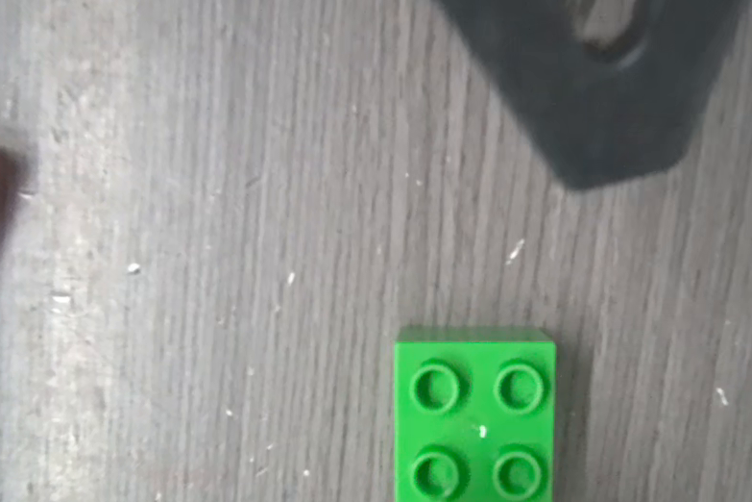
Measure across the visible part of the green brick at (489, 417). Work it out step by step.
Real size ≈ 3.1 cm
Endpoints: (395, 417), (553, 417)
Apparent size = 553 - 395 = 158 px
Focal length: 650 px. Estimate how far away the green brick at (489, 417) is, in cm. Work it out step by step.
Depth = focal length · real size / apparent size = 650 · 3.1 / 158 = 12.8 cm
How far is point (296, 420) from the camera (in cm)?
14.5
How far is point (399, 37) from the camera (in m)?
0.136
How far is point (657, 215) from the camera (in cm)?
14.2
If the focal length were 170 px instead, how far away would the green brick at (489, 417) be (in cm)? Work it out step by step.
Depth = focal length · real size / apparent size = 170 · 3.1 / 158 = 3.3 cm
